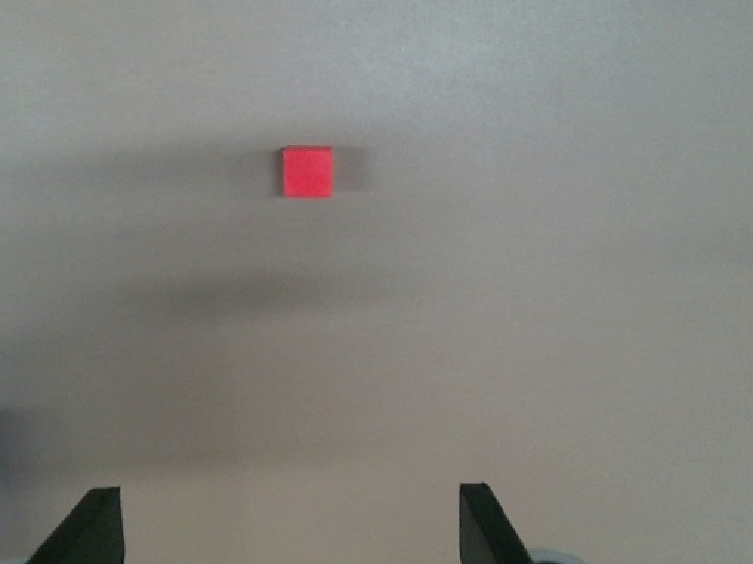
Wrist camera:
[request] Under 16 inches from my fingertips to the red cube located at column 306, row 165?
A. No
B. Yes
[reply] B
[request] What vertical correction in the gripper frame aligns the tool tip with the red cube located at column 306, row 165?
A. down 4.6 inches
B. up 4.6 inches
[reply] B
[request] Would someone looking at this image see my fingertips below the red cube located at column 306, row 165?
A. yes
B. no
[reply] A
